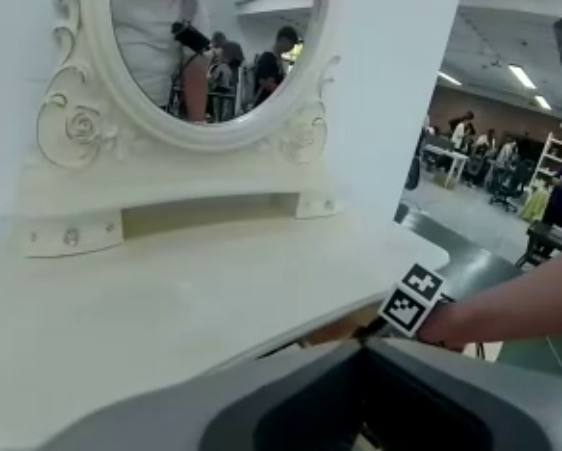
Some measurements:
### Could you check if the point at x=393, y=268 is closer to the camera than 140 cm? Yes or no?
yes

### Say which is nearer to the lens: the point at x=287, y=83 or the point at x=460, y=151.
The point at x=287, y=83 sits closer.

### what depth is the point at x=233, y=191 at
63.7 cm from the camera.

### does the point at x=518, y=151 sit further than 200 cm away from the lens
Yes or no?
yes

